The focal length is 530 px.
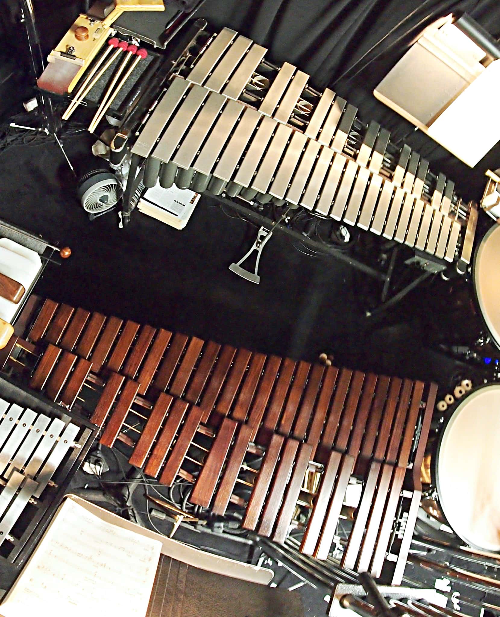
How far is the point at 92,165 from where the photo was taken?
280 centimetres

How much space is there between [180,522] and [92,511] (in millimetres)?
520

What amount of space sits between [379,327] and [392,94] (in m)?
1.30

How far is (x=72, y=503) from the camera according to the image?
6.93 feet

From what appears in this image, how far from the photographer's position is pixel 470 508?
2344 millimetres

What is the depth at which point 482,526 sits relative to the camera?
2340 mm

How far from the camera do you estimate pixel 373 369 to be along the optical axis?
310cm

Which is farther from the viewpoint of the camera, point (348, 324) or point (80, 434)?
point (348, 324)

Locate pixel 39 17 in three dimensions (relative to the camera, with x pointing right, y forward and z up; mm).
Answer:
(-1025, 2574, 1412)

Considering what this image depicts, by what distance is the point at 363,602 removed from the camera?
2.15 metres

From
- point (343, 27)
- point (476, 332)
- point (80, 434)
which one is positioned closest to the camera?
point (80, 434)

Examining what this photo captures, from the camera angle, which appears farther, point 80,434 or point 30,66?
point 30,66

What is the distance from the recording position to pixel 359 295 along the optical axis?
3.18 meters

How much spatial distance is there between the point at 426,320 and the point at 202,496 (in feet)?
5.83

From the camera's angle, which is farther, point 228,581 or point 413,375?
point 413,375

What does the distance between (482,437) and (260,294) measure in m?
1.35

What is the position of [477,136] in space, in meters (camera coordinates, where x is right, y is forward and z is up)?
(1.06, 2.47, 0.80)

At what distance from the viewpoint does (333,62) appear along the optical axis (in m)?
2.66

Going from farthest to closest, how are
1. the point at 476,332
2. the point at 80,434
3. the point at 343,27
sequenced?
1. the point at 476,332
2. the point at 343,27
3. the point at 80,434

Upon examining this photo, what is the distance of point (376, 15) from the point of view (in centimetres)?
244

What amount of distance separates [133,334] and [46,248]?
0.75 m

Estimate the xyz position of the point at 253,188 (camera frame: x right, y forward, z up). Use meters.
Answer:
(0.02, 2.23, 0.51)

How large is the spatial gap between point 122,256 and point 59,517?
4.50ft
